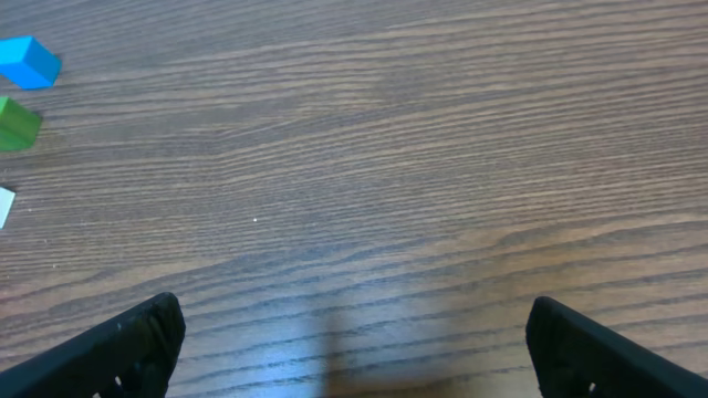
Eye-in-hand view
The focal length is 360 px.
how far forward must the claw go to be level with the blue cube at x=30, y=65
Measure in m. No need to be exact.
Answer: 0.21
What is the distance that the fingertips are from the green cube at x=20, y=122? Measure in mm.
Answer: 296
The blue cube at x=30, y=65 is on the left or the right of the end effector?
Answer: left
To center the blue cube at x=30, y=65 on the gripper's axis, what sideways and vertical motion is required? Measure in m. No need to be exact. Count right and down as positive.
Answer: [-0.25, -0.04]
